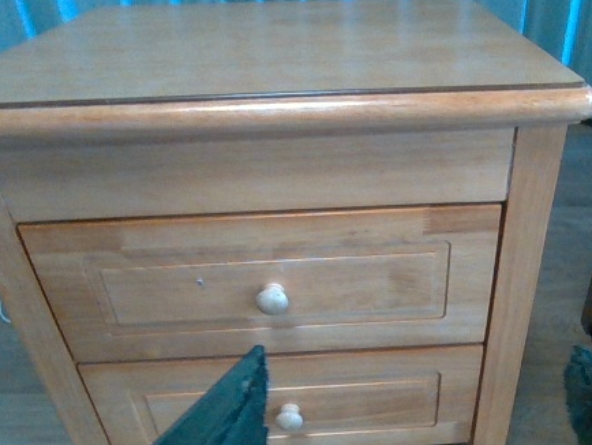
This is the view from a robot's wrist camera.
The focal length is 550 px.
Q: Find the distance between the drawer at 137,288 and the camera. [cm] A rough figure will do. Reply in plain English.
A: 44 cm.
Q: What's the end-to-end length of the drawer at 137,288? [cm] A rough figure will do. Reply in plain English.
A: Somewhere around 36 cm.
